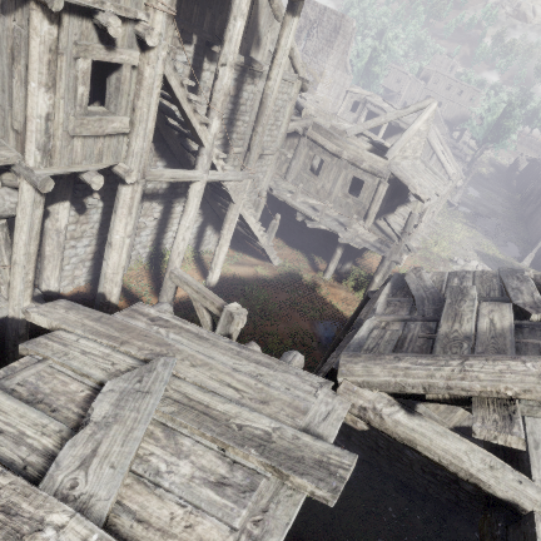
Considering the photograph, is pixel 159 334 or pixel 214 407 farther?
pixel 159 334

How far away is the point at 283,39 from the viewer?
1196 centimetres

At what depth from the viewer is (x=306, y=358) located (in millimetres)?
13586

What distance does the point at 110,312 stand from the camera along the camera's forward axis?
36.8 ft

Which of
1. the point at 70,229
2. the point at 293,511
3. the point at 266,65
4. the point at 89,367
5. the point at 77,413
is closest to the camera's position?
the point at 293,511

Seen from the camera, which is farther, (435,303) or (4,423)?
(435,303)

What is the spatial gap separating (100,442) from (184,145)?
38.5 ft

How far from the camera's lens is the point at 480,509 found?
31.0 ft

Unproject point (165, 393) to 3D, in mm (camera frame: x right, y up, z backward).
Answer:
(-943, -1140, -3589)

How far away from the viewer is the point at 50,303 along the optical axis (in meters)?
4.87

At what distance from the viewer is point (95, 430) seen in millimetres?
3024

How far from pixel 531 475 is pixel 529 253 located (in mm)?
35964

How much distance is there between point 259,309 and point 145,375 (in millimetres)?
10898

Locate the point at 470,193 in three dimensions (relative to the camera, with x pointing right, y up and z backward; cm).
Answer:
(2653, 985, -5318)

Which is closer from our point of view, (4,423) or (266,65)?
(4,423)

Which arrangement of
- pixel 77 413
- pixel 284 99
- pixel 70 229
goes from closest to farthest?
pixel 77 413 < pixel 70 229 < pixel 284 99

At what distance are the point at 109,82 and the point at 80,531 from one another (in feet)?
28.3

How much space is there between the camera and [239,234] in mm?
19779

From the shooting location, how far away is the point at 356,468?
10.2 m

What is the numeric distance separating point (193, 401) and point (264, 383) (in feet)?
2.67

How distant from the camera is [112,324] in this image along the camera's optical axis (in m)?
4.60

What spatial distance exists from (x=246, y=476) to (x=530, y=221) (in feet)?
185

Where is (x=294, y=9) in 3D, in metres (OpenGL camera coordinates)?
(0.71, 6.84, -11.66)
